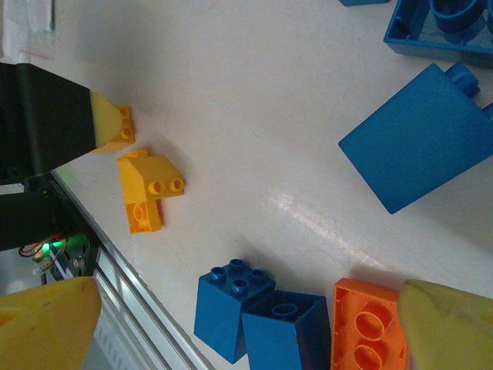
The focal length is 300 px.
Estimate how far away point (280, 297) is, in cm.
16.9
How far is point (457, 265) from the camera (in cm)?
11.8
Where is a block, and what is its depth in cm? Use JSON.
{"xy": [286, 327], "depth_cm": 13.5}
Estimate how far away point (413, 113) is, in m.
0.10
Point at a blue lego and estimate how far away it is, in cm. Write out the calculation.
Pixel: (430, 132)
Edges: (394, 95), (455, 175)
Span in pixels = √((455 - 394)² + (175 - 95)²) = 101 px
True span ≈ 3.1 cm
Depth = focal length · true span / span in pixels = 300 · 3.1 / 101 = 9.2 cm
